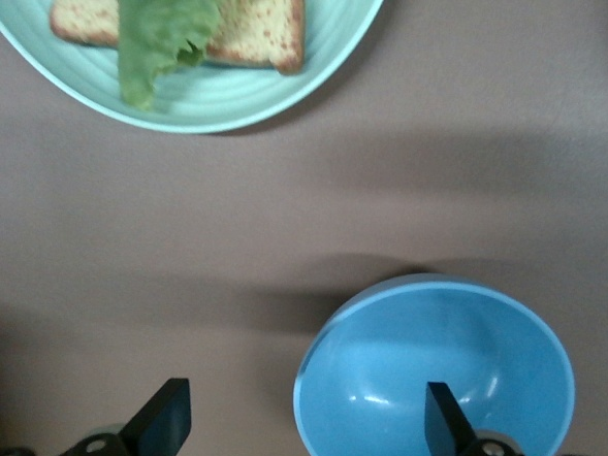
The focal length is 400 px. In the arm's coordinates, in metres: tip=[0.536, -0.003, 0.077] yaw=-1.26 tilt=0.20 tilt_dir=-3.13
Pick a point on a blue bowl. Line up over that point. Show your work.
Blue bowl: pixel (403, 346)
Spot straight below the gripper: (317, 353)
Gap right in the picture ≈ 0.048 m
Gap up in the picture ≈ -0.015 m
Picture right, in the arm's axes = (cos(yaw), sin(yaw)) = (cos(-1.26), sin(-1.26)) = (0.306, -0.952)
Picture up, in the arm's axes = (-sin(yaw), cos(yaw)) = (0.952, 0.306)
Move = gap right × picture right + gap up × picture up = 0.048 × (0.306, -0.952) + (-0.015) × (0.952, 0.306) = (0.000, -0.050) m
Goal = tip + move = (0.536, -0.003) + (0.000, -0.050) = (0.536, -0.053) m
Length of the move = √(0.000² + (-0.050)²) = 0.050 m
Lined up before the move (within 0.02 m)? 0.050 ≥ 0.02, so no
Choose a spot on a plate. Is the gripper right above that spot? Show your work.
Plate: pixel (208, 93)
Spot straight below the gripper: (317, 353)
Gap right in the picture ≈ -0.054 m
Gap up in the picture ≈ 0.127 m
Picture right, in the arm's axes = (cos(yaw), sin(yaw)) = (cos(-1.26), sin(-1.26)) = (0.306, -0.952)
Picture up, in the arm's axes = (-sin(yaw), cos(yaw)) = (0.952, 0.306)
Move = gap right × picture right + gap up × picture up = -0.054 × (0.306, -0.952) + 0.127 × (0.952, 0.306) = (0.104, 0.090) m
Goal = tip + move = (0.536, -0.003) + (0.104, 0.090) = (0.640, 0.087) m
Length of the move = √(0.104² + 0.090²) = 0.138 m
Lined up (within 0.02 m)? 0.138 ≥ 0.02, so no
